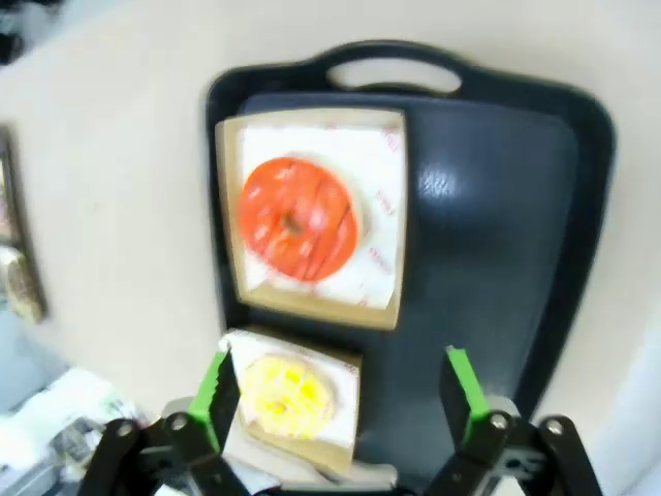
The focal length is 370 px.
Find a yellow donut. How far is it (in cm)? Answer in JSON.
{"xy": [281, 395], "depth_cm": 32.5}
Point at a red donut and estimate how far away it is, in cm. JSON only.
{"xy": [297, 219], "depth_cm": 25.6}
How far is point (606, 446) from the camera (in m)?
0.258
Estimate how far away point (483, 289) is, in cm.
25.9
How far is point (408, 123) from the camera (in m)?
0.237
